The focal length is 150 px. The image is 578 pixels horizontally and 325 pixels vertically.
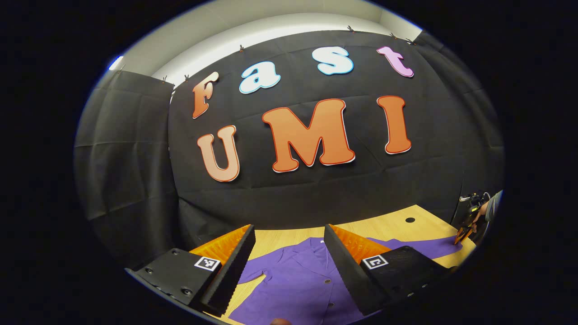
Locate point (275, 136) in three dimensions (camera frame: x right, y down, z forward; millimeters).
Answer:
(-64, -162, 686)

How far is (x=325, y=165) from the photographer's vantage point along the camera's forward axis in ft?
2.216

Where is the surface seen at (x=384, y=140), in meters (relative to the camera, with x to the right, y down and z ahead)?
(0.460, -0.138, 0.577)

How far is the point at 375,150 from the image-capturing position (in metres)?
0.597

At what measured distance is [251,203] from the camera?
0.844 metres

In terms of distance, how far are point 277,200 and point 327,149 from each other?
1.369ft

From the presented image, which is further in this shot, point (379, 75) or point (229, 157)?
point (229, 157)

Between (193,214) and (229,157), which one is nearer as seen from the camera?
(229,157)

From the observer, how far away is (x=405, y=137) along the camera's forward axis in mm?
540

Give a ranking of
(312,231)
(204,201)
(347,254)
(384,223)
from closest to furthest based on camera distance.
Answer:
(347,254), (384,223), (312,231), (204,201)

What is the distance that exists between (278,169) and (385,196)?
2.036ft

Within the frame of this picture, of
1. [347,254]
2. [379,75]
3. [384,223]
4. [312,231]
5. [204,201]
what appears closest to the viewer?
[347,254]

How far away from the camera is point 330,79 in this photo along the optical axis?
22.32 inches

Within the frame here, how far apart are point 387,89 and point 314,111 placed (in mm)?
422

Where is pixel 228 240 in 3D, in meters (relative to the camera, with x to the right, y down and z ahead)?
(-0.054, 0.075, 0.104)

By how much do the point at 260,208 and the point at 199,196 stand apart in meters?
0.517

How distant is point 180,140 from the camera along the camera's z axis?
868 millimetres

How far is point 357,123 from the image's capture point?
1.920ft

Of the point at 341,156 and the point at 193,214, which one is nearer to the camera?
the point at 341,156

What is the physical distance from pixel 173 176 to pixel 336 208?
1270 millimetres

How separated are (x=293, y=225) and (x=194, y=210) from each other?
82.2cm

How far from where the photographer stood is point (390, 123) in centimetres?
54.2

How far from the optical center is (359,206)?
2.345 ft
